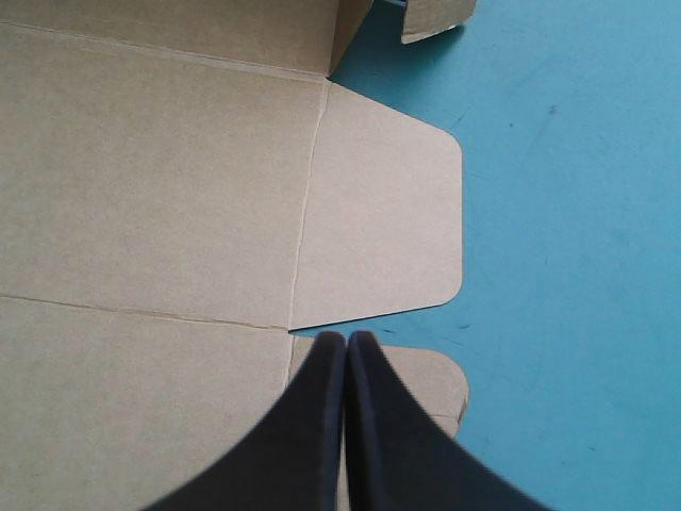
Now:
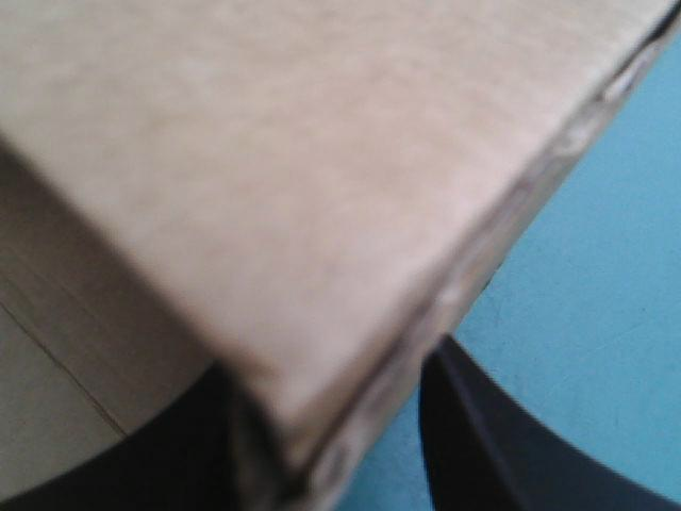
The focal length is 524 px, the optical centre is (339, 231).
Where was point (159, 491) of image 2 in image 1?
on the gripper
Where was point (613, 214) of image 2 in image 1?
out of view
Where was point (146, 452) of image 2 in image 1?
on the gripper
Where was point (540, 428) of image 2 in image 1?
on the gripper
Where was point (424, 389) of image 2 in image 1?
on the gripper
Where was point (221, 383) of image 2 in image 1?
on the gripper
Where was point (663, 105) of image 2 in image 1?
out of view
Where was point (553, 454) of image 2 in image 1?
on the gripper
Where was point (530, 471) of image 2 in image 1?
on the gripper
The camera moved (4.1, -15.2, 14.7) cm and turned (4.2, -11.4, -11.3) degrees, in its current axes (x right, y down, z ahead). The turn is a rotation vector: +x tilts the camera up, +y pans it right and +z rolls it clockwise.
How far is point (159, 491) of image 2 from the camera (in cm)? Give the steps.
Same point in image 1: it moves with the camera, so can't triangulate
Depth by eye ≈ 6.2 cm
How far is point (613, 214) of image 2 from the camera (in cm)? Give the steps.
Same point in image 1: out of view, so can't triangulate
Depth by eye ≈ 27.3 cm
